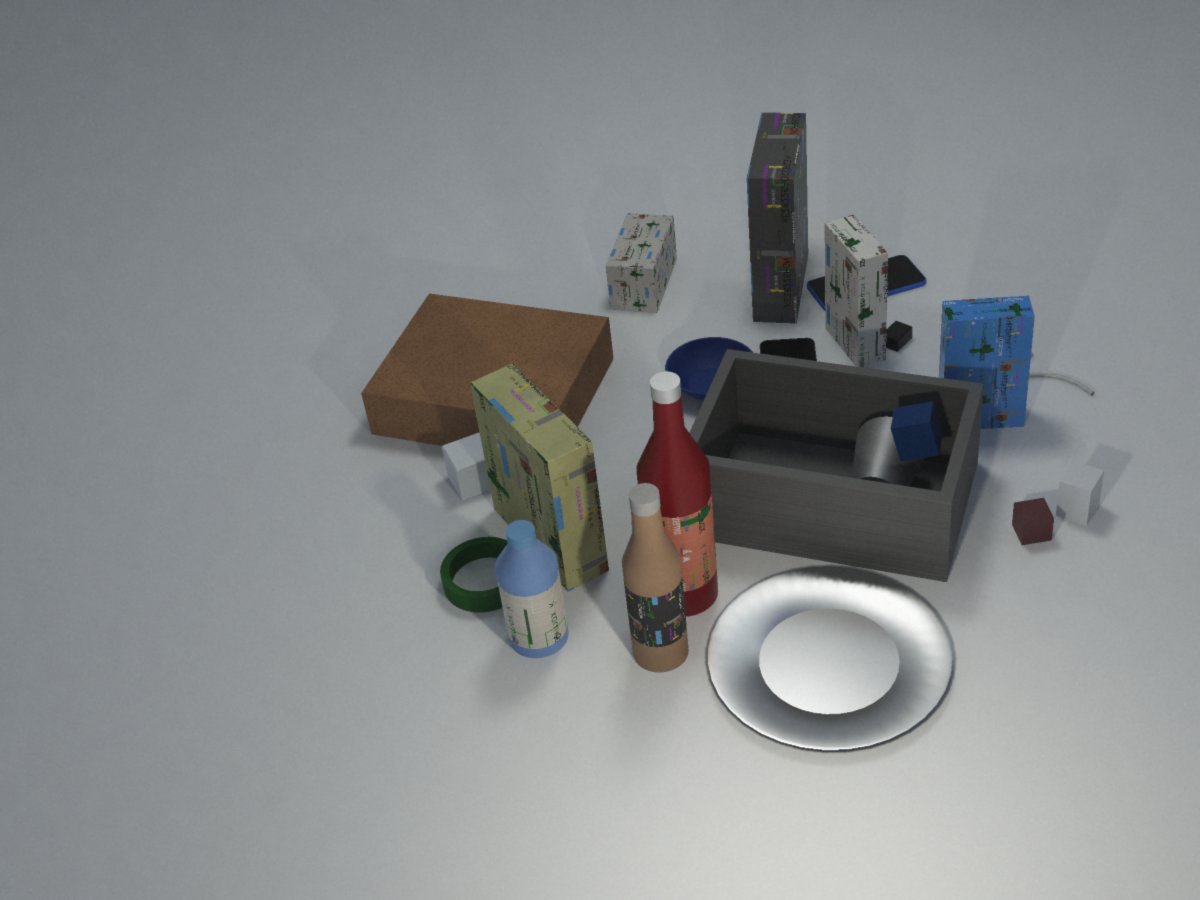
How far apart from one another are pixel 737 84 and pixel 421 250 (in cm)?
62.6

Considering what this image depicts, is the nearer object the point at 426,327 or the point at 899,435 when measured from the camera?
the point at 899,435

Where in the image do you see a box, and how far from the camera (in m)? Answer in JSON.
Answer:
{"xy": [473, 349], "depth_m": 2.091}

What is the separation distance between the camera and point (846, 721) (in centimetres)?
166.8

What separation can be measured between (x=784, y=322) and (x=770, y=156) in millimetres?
228

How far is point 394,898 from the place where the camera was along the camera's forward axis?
1.573 metres

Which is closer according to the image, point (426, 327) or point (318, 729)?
point (318, 729)

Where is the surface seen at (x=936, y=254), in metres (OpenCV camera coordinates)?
(0.460, -0.267, 2.265)

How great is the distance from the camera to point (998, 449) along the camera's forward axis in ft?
6.432

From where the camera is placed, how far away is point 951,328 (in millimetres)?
1891

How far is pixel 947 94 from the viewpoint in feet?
8.459

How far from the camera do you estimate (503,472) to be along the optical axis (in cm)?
187.2

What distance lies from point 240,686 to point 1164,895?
95.8cm

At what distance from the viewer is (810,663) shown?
1736 millimetres

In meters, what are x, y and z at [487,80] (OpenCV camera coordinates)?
(-0.187, -0.614, 2.754)

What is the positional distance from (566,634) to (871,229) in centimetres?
84.5

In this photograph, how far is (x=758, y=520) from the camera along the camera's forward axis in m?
1.843

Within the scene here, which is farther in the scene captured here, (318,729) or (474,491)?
(474,491)
